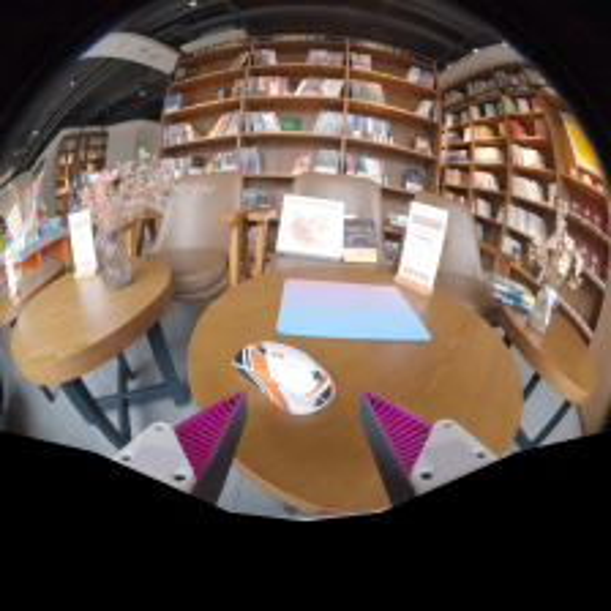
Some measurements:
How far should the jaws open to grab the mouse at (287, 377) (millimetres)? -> I'd put it at 62 millimetres.
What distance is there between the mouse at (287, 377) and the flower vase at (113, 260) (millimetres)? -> Straight line: 491 millimetres.
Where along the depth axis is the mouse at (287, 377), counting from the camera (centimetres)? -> I'd estimate 24.7 centimetres.
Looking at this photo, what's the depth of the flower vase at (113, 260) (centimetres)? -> Around 40.8 centimetres.
